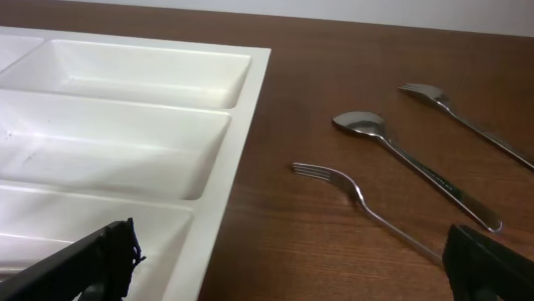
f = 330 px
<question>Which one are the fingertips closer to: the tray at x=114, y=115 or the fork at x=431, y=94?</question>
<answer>The tray</answer>
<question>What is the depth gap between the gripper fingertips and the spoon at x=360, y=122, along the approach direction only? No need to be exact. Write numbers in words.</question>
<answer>Twenty-five centimetres</answer>
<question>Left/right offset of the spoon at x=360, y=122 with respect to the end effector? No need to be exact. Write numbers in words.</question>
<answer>Eight centimetres right</answer>
